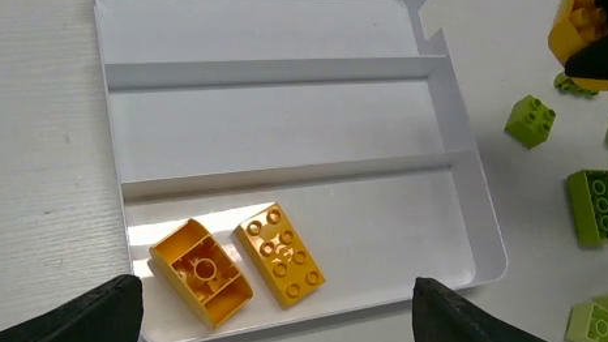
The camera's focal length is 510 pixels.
(1) the small lime brick @ (530, 122) how wide
Answer in a sentence.
Solution: I'd put it at 0.037 m.
(2) How far is the white tray from where the picture was taken? Answer in a sentence.
Solution: It's about 0.396 m away.
